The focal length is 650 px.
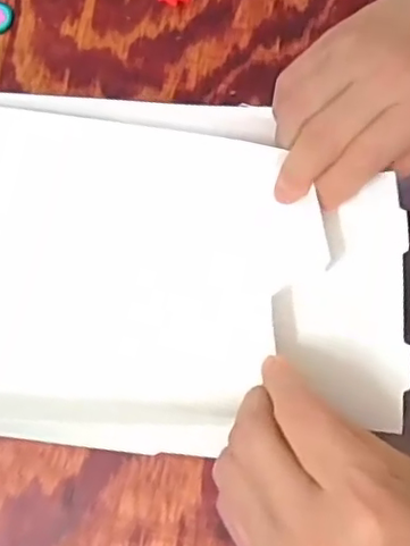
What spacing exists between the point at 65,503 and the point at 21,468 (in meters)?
0.027

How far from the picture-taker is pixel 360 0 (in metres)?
0.369

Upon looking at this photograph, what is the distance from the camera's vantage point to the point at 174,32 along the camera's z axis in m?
0.373

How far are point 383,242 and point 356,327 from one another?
44mm

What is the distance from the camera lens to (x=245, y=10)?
14.55 inches

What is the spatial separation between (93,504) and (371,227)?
7.44 inches

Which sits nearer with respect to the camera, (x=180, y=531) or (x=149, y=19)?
(x=180, y=531)

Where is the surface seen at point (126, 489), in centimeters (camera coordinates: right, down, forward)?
(-3.7, 10.1, 33.7)

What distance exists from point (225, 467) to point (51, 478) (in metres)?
0.103

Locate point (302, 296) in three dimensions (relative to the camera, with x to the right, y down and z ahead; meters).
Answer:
(0.051, 0.010, 0.341)

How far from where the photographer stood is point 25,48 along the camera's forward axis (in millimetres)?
373

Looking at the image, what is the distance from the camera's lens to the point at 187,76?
36.7cm

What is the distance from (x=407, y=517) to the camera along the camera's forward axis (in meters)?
0.248

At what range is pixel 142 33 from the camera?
1.221 ft

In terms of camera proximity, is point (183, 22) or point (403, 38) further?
point (183, 22)

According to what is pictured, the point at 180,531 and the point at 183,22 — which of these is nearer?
the point at 180,531

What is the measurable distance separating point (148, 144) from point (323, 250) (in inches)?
4.16

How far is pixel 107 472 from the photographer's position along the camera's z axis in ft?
1.112

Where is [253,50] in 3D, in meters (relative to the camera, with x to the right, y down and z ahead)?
(0.029, -0.131, 0.368)

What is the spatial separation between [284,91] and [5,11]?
186 mm

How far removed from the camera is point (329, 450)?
25.4 centimetres
